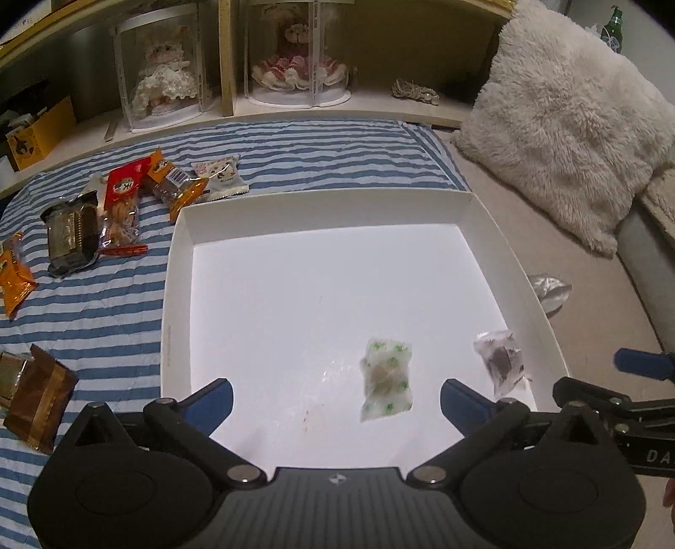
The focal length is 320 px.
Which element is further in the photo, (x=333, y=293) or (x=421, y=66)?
(x=421, y=66)

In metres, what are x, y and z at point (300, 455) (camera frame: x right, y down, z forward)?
(-0.028, 0.109, 0.215)

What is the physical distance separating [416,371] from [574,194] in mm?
402

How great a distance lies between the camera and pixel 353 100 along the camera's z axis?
0.49m

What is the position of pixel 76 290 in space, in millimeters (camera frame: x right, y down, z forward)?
(-273, -19, 247)

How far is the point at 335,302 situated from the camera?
0.934 feet

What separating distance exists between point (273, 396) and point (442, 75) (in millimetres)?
839

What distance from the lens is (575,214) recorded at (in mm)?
383

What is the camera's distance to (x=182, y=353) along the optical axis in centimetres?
22.8

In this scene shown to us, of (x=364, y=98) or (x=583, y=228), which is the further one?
(x=364, y=98)

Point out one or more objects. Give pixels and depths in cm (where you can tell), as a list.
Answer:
- red packet (122, 198): 27.3 cm
- brown packet (33, 397)
- dark packet (70, 236): 23.5 cm
- green-and-white wrapped candy (386, 378): 23.1 cm
- dark snack (499, 362): 26.0 cm
- orange packet (177, 186): 29.3 cm

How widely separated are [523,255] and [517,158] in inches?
6.63

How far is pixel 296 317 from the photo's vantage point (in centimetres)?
27.3

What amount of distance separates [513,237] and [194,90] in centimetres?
55.4

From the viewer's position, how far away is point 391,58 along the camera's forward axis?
571mm

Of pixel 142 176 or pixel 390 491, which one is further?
pixel 142 176

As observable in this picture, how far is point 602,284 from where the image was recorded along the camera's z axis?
0.38m

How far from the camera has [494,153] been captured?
42.3cm
